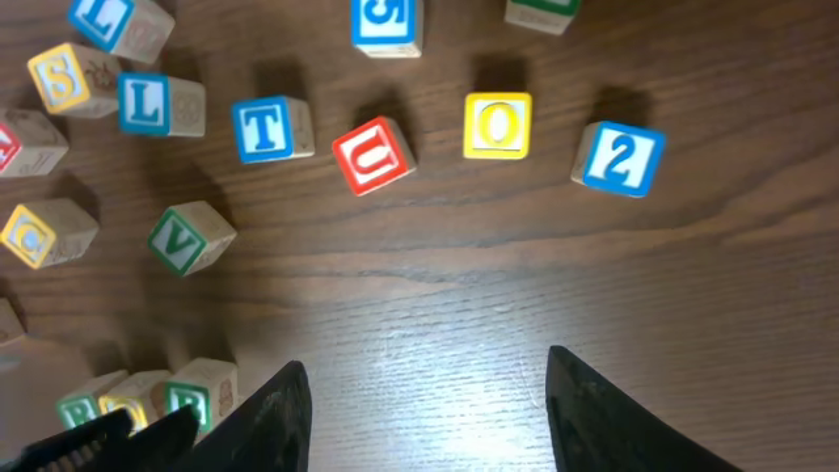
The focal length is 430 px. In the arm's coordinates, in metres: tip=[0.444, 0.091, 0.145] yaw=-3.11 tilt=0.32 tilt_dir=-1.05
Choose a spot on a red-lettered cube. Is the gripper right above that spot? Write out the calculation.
Red-lettered cube: at (374, 156)
Where the gripper would land: (457, 257)
Gap right in the picture ≈ -0.040 m
Gap up in the picture ≈ 0.055 m
Picture right, in the arm's axes = (cos(yaw), sin(yaw)) = (cos(-3.11), sin(-3.11)) = (-1.000, -0.032)
Picture up, in the arm's axes = (-sin(yaw), cos(yaw)) = (0.032, -1.000)
Move = gap right * picture right + gap up * picture up = -0.040 * (-1.000, -0.032) + 0.055 * (0.032, -1.000) = (0.042, -0.054) m
New position = tip + move = (0.444, 0.091) + (0.042, -0.054) = (0.486, 0.037) m
Length of the move = sqrt(0.042^2 + (-0.054)^2) = 0.068 m
Lined up (within 0.02 m)? 0.068 >= 0.02, so no
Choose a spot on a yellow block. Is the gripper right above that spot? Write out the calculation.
Yellow block: at (500, 112)
Where the gripper would land: (457, 257)
Gap right in the picture ≈ 0.020 m
Gap up in the picture ≈ 0.075 m
Picture right, in the arm's axes = (cos(yaw), sin(yaw)) = (cos(-3.11), sin(-3.11)) = (-1.000, -0.032)
Picture up, in the arm's axes = (-sin(yaw), cos(yaw)) = (0.032, -1.000)
Move = gap right * picture right + gap up * picture up = 0.020 * (-1.000, -0.032) + 0.075 * (0.032, -1.000) = (-0.018, -0.076) m
New position = tip + move = (0.444, 0.091) + (-0.018, -0.076) = (0.426, 0.015) m
Length of the move = sqrt((-0.018)^2 + (-0.076)^2) = 0.078 m
Lined up (within 0.02 m)? 0.078 >= 0.02, so no
